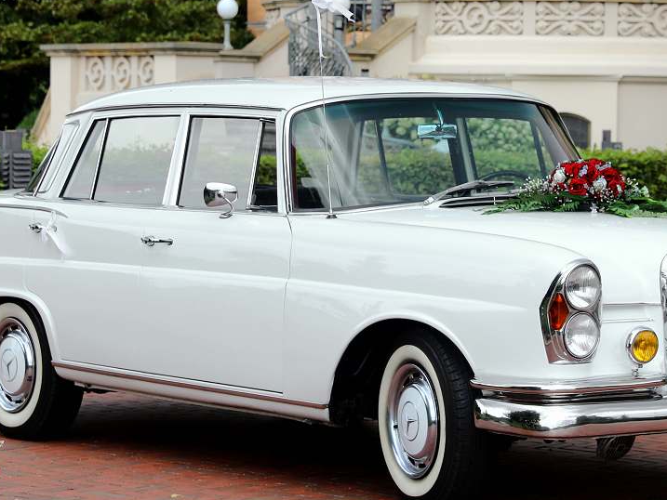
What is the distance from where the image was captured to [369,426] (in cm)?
1022

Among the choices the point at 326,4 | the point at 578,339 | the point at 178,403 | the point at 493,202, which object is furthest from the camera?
the point at 326,4

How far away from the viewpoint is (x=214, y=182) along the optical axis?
28.8ft

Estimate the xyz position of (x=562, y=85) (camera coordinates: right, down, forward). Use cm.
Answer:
(306, -220, 2510)

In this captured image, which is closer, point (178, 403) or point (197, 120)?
point (197, 120)

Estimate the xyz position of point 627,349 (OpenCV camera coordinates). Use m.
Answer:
(1.12, 0.38, 7.17)

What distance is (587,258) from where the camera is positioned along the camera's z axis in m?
7.12

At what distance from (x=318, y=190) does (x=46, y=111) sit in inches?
787

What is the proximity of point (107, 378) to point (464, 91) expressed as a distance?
2.20 meters

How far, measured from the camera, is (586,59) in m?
24.9

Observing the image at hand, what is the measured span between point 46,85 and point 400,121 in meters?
34.7

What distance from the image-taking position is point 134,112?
9469mm

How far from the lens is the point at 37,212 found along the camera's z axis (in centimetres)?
963

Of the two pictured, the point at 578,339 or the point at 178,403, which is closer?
the point at 578,339

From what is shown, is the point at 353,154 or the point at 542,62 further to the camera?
the point at 542,62

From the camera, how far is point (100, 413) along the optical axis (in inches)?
430

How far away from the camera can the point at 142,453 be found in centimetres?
948

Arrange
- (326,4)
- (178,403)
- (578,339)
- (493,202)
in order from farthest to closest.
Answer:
(326,4)
(178,403)
(493,202)
(578,339)

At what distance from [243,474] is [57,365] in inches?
47.1

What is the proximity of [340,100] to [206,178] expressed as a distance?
78cm

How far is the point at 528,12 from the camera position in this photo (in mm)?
25151

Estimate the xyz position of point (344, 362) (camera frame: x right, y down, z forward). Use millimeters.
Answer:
(48, 479, 7986)

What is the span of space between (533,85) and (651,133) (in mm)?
1716
